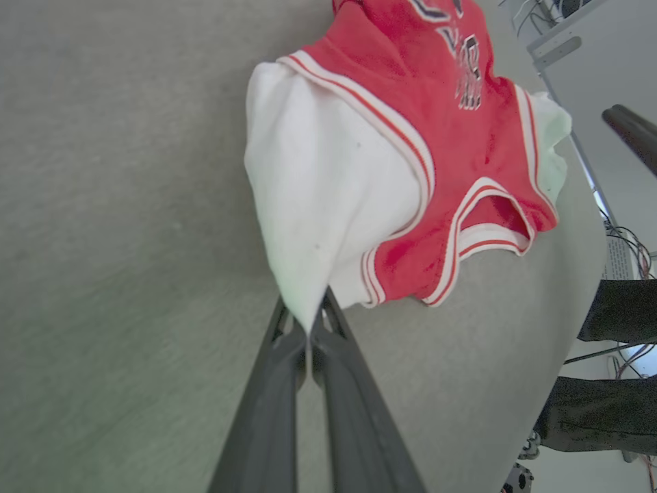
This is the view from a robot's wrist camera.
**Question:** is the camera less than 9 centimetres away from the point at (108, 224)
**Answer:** no

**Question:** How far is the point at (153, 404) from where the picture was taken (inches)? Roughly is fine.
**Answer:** 5 inches

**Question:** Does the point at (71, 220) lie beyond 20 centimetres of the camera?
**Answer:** no

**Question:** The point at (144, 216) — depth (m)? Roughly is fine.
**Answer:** 0.15 metres

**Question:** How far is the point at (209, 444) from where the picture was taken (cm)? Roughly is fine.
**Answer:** 14 centimetres

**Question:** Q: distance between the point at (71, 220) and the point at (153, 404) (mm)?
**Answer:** 85 millimetres

